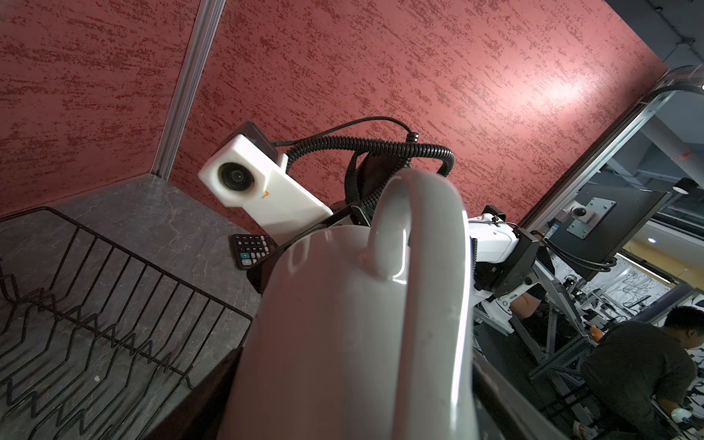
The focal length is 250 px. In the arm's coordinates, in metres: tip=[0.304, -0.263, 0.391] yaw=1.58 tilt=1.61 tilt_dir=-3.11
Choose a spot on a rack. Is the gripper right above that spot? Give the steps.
Rack: at (113, 336)
Going straight down, the gripper lands at: (347, 361)
Gap right in the image ~ -0.178 m
Gap up in the image ~ 0.197 m
Image right, in the arm's axes = (cos(yaw), sin(yaw)) = (cos(1.58), sin(1.58)) = (-0.009, 1.000)
Image up, in the arm's axes = (-sin(yaw), cos(yaw)) = (-1.000, -0.009)
Move = gap right * image right + gap up * image up = -0.178 * (-0.009, 1.000) + 0.197 * (-1.000, -0.009) = (-0.195, -0.180) m
New position = tip + move = (0.304, -0.263) + (-0.195, -0.180) = (0.109, -0.443) m
Length of the move = sqrt((-0.195)**2 + (-0.180)**2) = 0.265 m
Lined up (within 0.02 m)? 0.265 >= 0.02, so no
